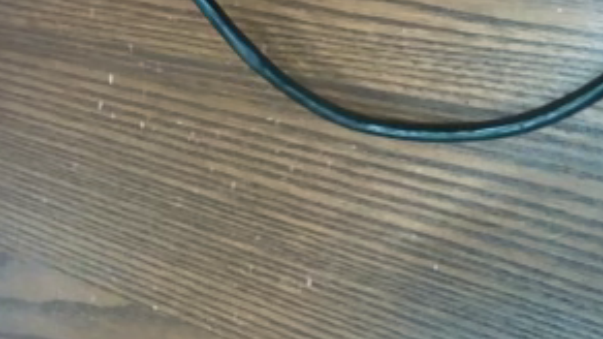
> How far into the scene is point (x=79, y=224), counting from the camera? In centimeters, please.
around 25.9 centimeters
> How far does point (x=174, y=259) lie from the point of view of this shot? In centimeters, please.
around 23.4 centimeters
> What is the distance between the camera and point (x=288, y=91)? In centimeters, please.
around 19.5 centimeters
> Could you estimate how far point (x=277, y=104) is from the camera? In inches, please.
around 7.9 inches
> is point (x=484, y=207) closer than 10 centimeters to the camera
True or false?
false
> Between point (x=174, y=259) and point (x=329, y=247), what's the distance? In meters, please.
around 0.063 meters
